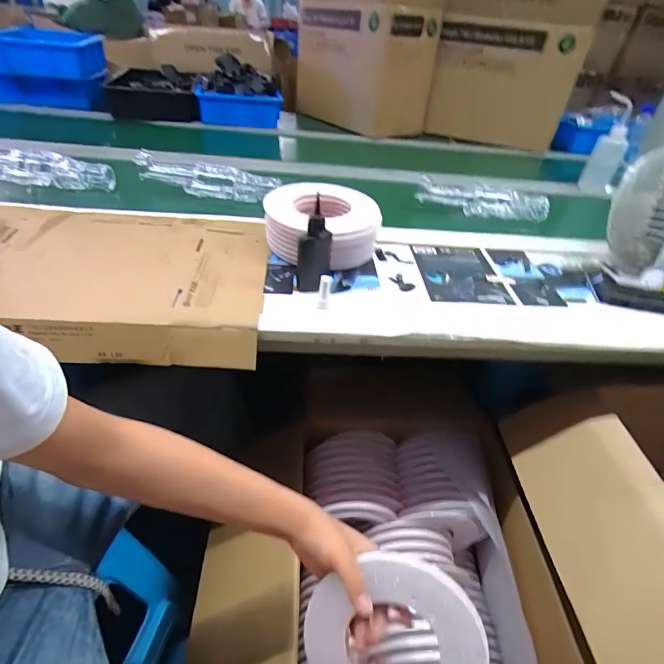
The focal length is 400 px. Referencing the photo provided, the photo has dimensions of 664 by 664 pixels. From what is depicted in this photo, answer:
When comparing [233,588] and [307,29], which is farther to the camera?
[307,29]

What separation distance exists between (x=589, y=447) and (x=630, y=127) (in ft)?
3.060

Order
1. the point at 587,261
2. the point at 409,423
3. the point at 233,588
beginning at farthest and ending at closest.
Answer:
the point at 409,423
the point at 587,261
the point at 233,588

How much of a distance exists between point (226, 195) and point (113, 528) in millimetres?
624

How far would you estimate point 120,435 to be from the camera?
0.415 metres

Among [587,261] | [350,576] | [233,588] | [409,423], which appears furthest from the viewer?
[409,423]

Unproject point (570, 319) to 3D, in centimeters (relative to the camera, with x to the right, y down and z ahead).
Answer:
(37.9, -2.0, 63.3)

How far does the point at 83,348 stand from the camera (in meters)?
0.503

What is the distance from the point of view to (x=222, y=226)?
2.433ft

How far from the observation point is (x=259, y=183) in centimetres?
83.5

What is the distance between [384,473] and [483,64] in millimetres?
1294

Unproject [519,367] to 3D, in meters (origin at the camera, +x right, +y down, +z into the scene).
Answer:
(0.389, 0.074, 0.827)

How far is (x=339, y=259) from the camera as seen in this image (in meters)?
0.667

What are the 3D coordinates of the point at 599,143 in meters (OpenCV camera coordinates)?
(0.704, -0.497, 1.048)

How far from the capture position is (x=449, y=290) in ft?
2.129

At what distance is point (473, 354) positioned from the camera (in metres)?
0.606

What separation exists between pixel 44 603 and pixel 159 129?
1384mm

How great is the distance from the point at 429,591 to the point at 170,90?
1.564 metres

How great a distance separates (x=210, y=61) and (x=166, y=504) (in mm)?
1663

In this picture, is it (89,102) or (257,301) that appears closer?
(257,301)

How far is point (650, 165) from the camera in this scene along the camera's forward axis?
64.8 centimetres

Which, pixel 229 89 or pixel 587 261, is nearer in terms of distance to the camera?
pixel 587 261

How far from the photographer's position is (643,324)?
2.075 feet
